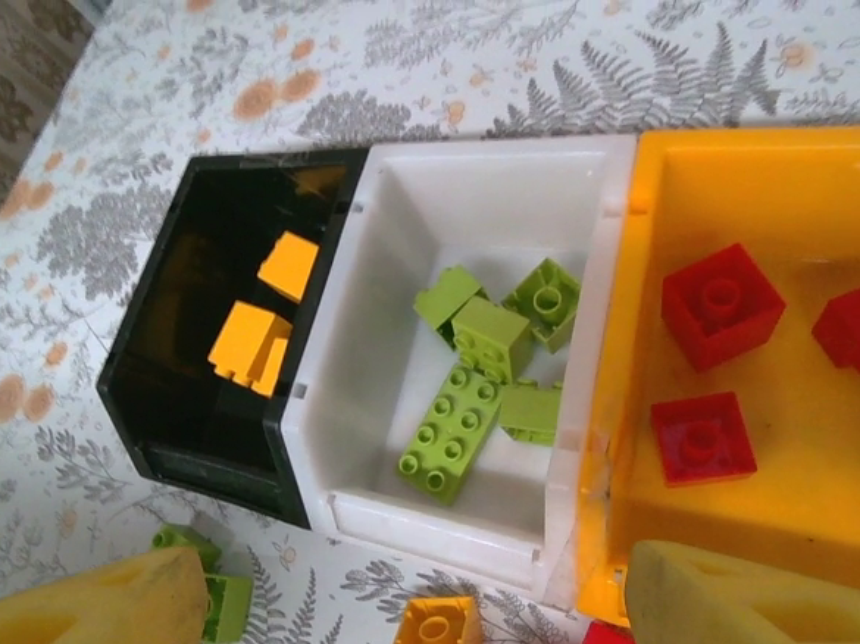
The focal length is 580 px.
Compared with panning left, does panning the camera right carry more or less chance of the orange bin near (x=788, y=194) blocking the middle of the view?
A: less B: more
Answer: B
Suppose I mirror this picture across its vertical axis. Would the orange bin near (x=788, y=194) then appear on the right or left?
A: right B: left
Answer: B
